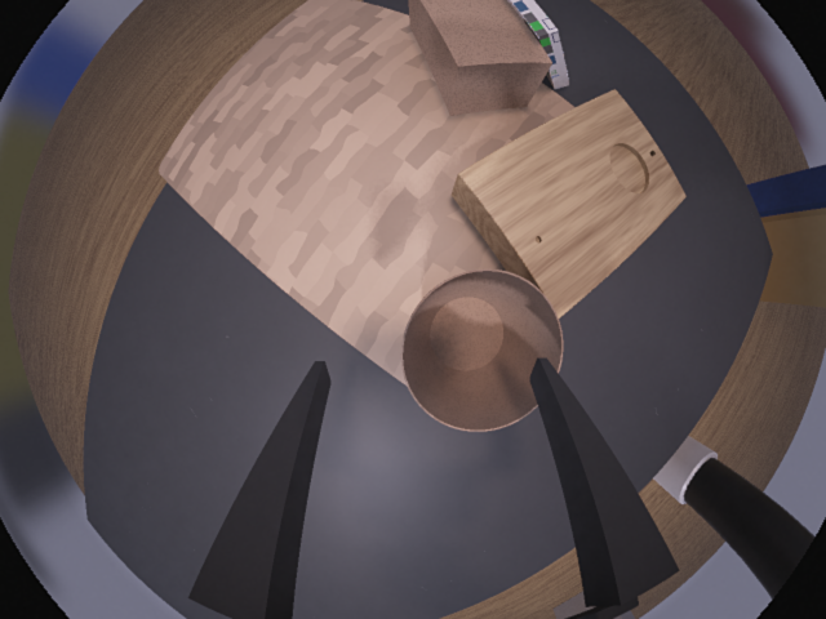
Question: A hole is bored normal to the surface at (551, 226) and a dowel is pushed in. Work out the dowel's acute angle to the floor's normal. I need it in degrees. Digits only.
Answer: 0

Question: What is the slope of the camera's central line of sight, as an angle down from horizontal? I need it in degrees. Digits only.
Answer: 85

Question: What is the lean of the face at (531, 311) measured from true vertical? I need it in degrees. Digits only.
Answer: 11

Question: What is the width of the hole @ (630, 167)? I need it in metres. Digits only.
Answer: 0.044

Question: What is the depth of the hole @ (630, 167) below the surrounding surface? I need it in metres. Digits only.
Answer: 0.006

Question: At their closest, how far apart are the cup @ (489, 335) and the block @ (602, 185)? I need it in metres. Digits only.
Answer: 0.010

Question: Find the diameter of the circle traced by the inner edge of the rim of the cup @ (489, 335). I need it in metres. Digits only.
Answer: 0.091

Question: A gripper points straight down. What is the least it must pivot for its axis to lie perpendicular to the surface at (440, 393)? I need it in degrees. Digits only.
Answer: 77

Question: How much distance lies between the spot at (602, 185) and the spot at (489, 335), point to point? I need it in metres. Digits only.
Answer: 0.146

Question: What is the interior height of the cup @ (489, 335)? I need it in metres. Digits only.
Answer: 0.068

